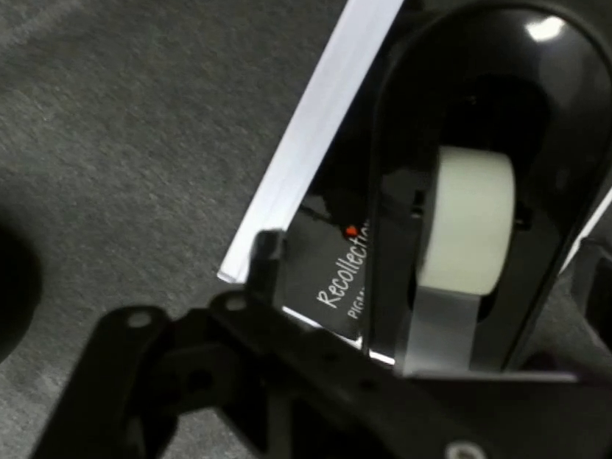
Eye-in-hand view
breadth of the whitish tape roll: 22 millimetres.
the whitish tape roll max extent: 39 millimetres.
